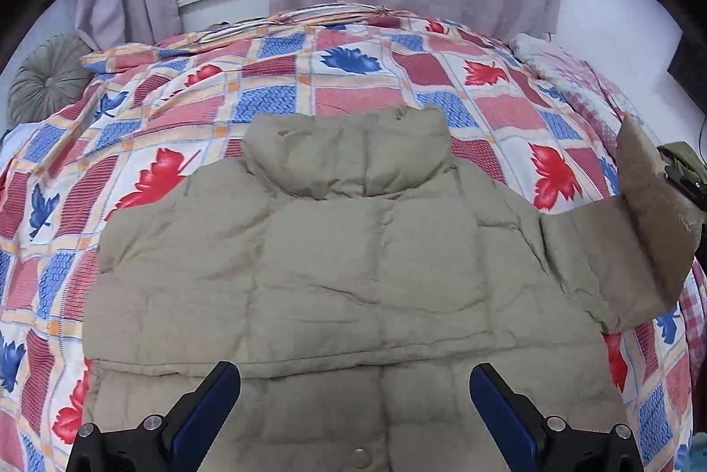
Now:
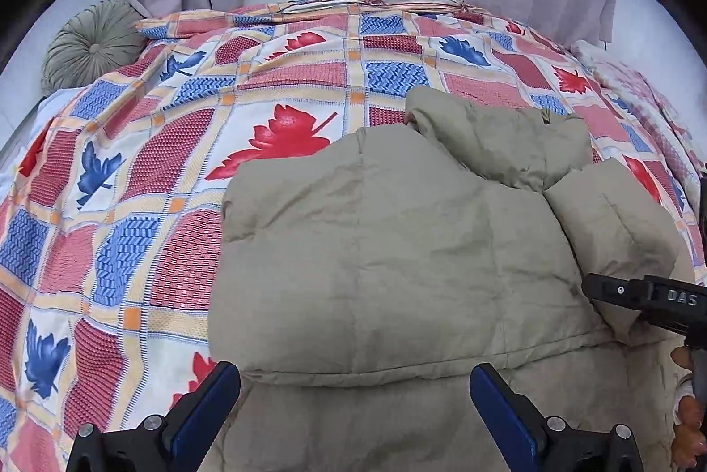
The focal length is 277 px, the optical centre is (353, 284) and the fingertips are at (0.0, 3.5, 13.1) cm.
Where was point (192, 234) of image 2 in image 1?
[89, 267]
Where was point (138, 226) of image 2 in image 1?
[61, 260]
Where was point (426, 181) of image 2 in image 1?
[219, 213]
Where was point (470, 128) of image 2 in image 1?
[276, 151]
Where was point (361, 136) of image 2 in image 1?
[188, 180]
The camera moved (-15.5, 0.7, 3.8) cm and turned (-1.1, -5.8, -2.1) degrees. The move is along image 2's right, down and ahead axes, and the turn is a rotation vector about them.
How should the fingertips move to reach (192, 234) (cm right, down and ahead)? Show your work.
In image 1: (89, 267)
Lens distortion: too large to triangulate
Depth ≈ 20.9 cm
Right of the camera ≈ -14.0 cm
Down from the camera ≈ -4.3 cm
From the fingertips = (right, down, depth) - fingertips = (-14.0, -4.3, 20.9) - (0.0, 3.5, 13.1) = (-14.0, -7.8, 7.8) cm
If I closed now, would that point be between the fingertips? no
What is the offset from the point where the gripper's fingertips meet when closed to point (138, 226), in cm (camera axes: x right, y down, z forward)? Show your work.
In image 1: (61, 260)
Lens distortion: too large to triangulate
Depth ≈ 21.3 cm
Right of the camera ≈ -21.8 cm
Down from the camera ≈ -5.9 cm
From the fingertips = (right, down, depth) - fingertips = (-21.8, -5.9, 21.3) - (0.0, 3.5, 13.1) = (-21.8, -9.4, 8.2) cm
If I closed now, would that point be between the fingertips? no
